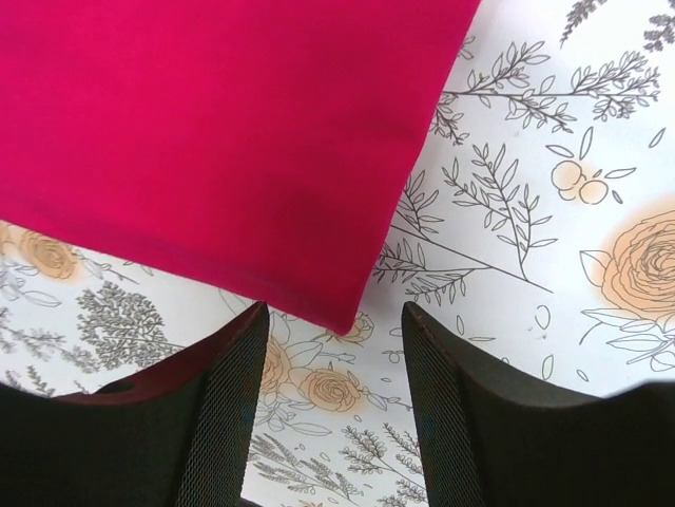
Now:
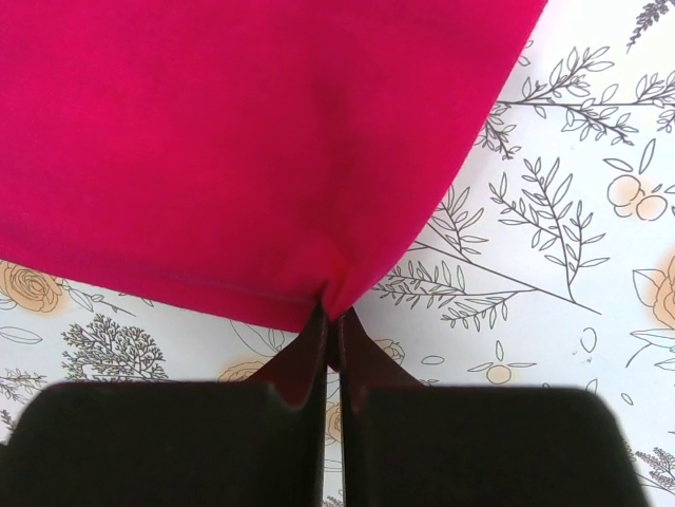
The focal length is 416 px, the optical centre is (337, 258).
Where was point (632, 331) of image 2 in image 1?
[583, 309]
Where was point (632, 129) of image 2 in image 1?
[570, 118]
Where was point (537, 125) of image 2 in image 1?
[483, 113]
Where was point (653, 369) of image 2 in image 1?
[605, 347]
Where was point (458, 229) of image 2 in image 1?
[416, 209]
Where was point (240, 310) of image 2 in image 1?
[226, 279]
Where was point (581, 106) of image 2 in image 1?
[522, 96]
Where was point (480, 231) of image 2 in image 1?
[436, 212]
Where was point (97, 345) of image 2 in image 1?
[106, 310]
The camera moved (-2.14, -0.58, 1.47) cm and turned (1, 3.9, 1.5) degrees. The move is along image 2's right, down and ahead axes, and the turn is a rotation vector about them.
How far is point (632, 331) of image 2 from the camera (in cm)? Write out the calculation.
Same point in image 1: (583, 309)
Lens distortion: small
Without the rotation = (583, 309) rotated by (-1, -3.9, -1.5) degrees = (548, 309)
Disparity in x = 548 - 632 = -84 px
Pixels from centre = 548 - 337 = 211 px
Depth = (focal length * move right - pixels from centre * move ahead) / disparity = (416 * (-2.14) - 211 * 1.47) / (-84) = (-890.24 - 310.17) / (-84) = -1200.41 / (-84) = 14.3 cm
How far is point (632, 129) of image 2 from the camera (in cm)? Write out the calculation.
Same point in image 1: (570, 118)
Lens distortion: small
Without the rotation = (570, 118) rotated by (-1, -3.9, -1.5) degrees = (529, 125)
Disparity in x = 529 - 632 = -103 px
Pixels from centre = 529 - 337 = 192 px
Depth = (focal length * move right - pixels from centre * move ahead) / disparity = (416 * (-2.14) - 192 * 1.47) / (-103) = (-890.24 - 282.24) / (-103) = -1172.48 / (-103) = 11.4 cm
